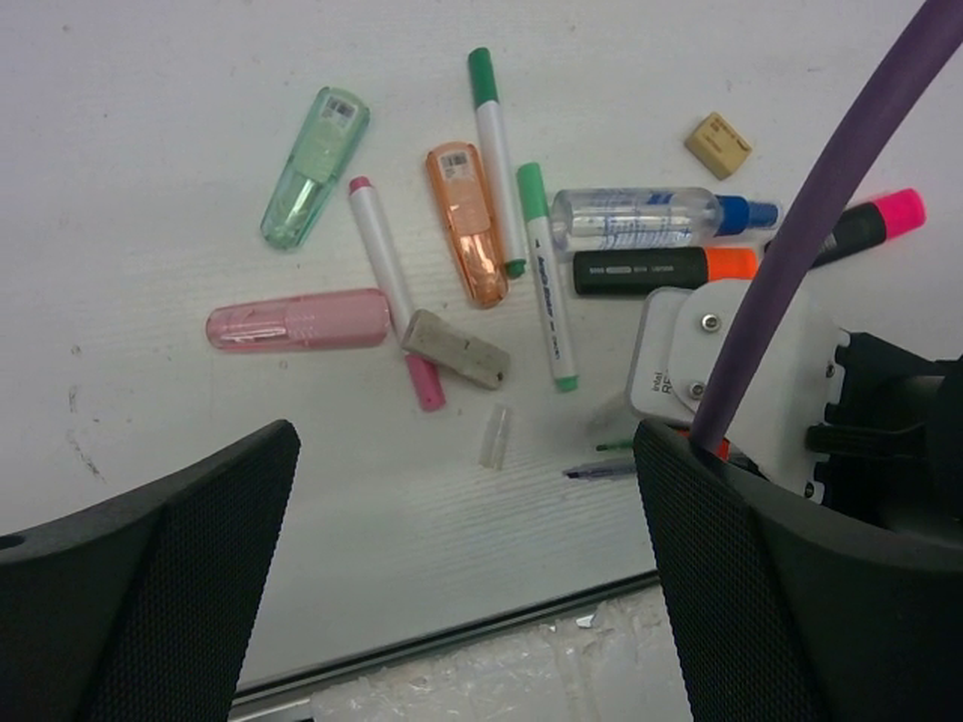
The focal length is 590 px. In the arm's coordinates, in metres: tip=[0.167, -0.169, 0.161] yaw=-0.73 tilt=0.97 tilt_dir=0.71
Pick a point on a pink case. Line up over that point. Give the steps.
Pink case: pixel (342, 319)
Where the gripper would land: (412, 446)
Offset right in the image ≈ -0.036 m
Offset up in the image ≈ 0.061 m
Image right, in the arm's axes = (cos(yaw), sin(yaw)) = (cos(-0.73), sin(-0.73)) = (0.745, -0.667)
Image up, in the arm's axes = (-sin(yaw), cos(yaw)) = (0.667, 0.745)
Move = offset right * image right + offset up * image up = -0.036 * (0.745, -0.667) + 0.061 * (0.667, 0.745) = (0.014, 0.069) m
New position = tip + move = (0.167, -0.169) + (0.014, 0.069) = (0.181, -0.100) m
Distance to move = sqrt(0.014^2 + 0.069^2) = 0.070 m
Lined up to begin with (within 0.02 m)? 0.070 >= 0.02, so no
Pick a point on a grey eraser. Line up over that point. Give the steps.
Grey eraser: pixel (432, 339)
Where the gripper would land: (412, 446)
Offset right in the image ≈ 0.007 m
Offset up in the image ≈ 0.052 m
Image right, in the arm's axes = (cos(yaw), sin(yaw)) = (cos(-0.73), sin(-0.73)) = (0.745, -0.667)
Image up, in the arm's axes = (-sin(yaw), cos(yaw)) = (0.667, 0.745)
Move = offset right * image right + offset up * image up = 0.007 * (0.745, -0.667) + 0.052 * (0.667, 0.745) = (0.040, 0.034) m
New position = tip + move = (0.167, -0.169) + (0.040, 0.034) = (0.207, -0.135) m
Distance to move = sqrt(0.040^2 + 0.034^2) = 0.052 m
Lined up to begin with (within 0.02 m)? 0.052 >= 0.02, so no
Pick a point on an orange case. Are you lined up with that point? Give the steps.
Orange case: pixel (456, 173)
Where the gripper would land: (412, 446)
Offset right in the image ≈ 0.018 m
Offset up in the image ≈ 0.138 m
Image right, in the arm's axes = (cos(yaw), sin(yaw)) = (cos(-0.73), sin(-0.73)) = (0.745, -0.667)
Image up, in the arm's axes = (-sin(yaw), cos(yaw)) = (0.667, 0.745)
Move = offset right * image right + offset up * image up = 0.018 * (0.745, -0.667) + 0.138 * (0.667, 0.745) = (0.105, 0.091) m
New position = tip + move = (0.167, -0.169) + (0.105, 0.091) = (0.272, -0.078) m
Distance to move = sqrt(0.105^2 + 0.091^2) = 0.139 m
Lined up (within 0.02 m)? 0.139 >= 0.02, so no
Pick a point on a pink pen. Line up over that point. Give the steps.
Pink pen: pixel (366, 206)
Where the gripper would land: (412, 446)
Offset right in the image ≈ -0.027 m
Offset up in the image ≈ 0.118 m
Image right, in the arm's axes = (cos(yaw), sin(yaw)) = (cos(-0.73), sin(-0.73)) = (0.745, -0.667)
Image up, in the arm's axes = (-sin(yaw), cos(yaw)) = (0.667, 0.745)
Move = offset right * image right + offset up * image up = -0.027 * (0.745, -0.667) + 0.118 * (0.667, 0.745) = (0.059, 0.106) m
New position = tip + move = (0.167, -0.169) + (0.059, 0.106) = (0.226, -0.063) m
Distance to move = sqrt(0.059^2 + 0.106^2) = 0.121 m
Lined up to begin with (within 0.02 m)? 0.121 >= 0.02, so no
